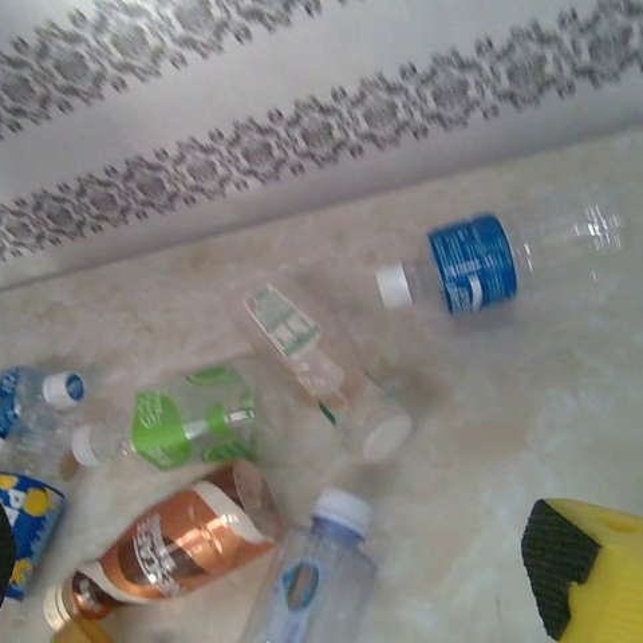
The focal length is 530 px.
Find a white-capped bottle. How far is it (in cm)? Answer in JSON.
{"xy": [478, 261], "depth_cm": 34.2}
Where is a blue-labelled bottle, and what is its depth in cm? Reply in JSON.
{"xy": [315, 592], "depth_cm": 27.8}
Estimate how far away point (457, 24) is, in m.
0.404
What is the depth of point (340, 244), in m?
0.486
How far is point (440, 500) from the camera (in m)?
0.317
